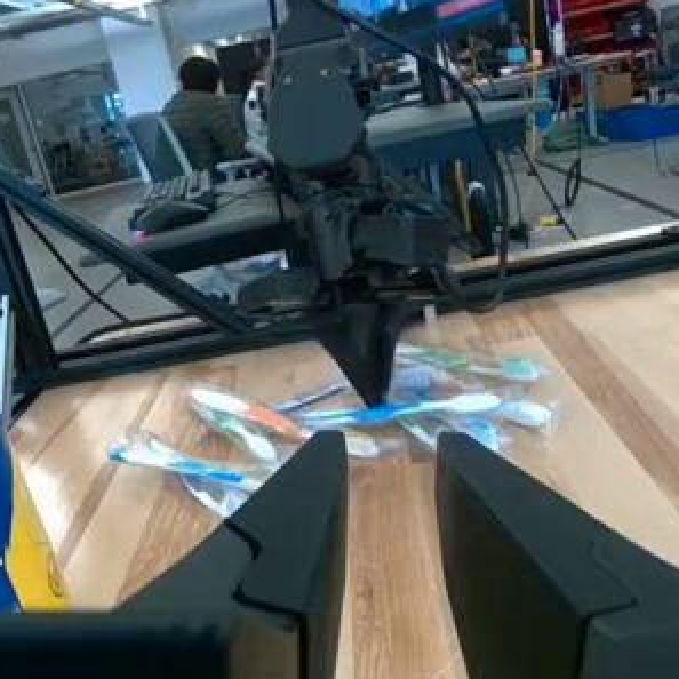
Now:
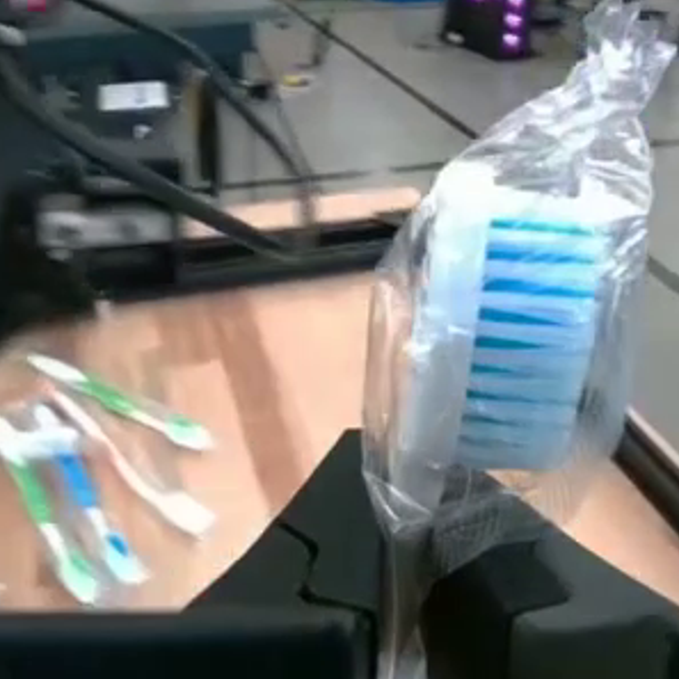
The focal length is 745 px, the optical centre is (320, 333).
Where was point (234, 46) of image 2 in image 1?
[508, 141]
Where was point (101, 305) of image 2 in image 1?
[429, 314]
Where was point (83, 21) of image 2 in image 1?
[383, 137]
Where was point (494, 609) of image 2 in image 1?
on the gripper
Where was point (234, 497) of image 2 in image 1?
[569, 406]
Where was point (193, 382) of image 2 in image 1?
[515, 349]
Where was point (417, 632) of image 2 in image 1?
on the gripper
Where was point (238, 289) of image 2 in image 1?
[545, 295]
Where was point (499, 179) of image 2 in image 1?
moved
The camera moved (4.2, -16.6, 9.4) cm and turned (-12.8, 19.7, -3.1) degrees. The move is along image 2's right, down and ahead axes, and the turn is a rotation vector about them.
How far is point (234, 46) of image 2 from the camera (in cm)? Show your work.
Match in image 1: (508, 141)
Lens distortion: small
Without the rotation = (508, 141) rotated by (12.8, -19.7, 3.1) degrees = (267, -39)
Parallax in y = -39 - 46 = -85 px
Pixels from centre = -39 - 333 = -372 px
Depth = (focal length * move down - pixels from centre * move ahead) / parallax = (745 * (-16.6) - (-372) * 9.4) / (-85) = (-12367 - (-3496.8)) / (-85) = -8870.2 / (-85) = 104.4 cm
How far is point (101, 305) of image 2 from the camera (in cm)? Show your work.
Match in image 1: (429, 314)
Lens distortion: small
Without the rotation = (429, 314) rotated by (12.8, -19.7, 3.1) degrees = (174, 140)
Parallax in y = 140 - 305 = -165 px
Pixels from centre = 140 - 333 = -193 px
Depth = (focal length * move down - pixels from centre * move ahead) / parallax = (745 * (-16.6) - (-193) * 9.4) / (-165) = (-12367 - (-1814.2)) / (-165) = -10552.8 / (-165) = 64.0 cm
